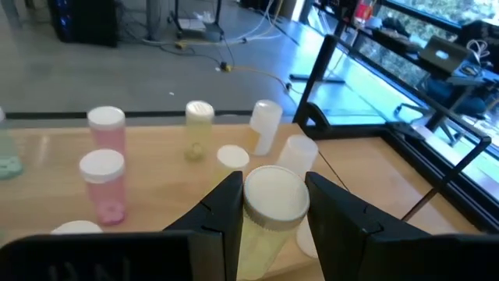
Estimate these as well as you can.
After a horizontal flip of the picture, would the bottle near (199, 112) sit further to the right or left than the cap near (103, 163)? -> left
Which direction, left or right in the image, do you nudge the bottle near (199, 112) to move it farther from the cap near (103, 163)? -> right
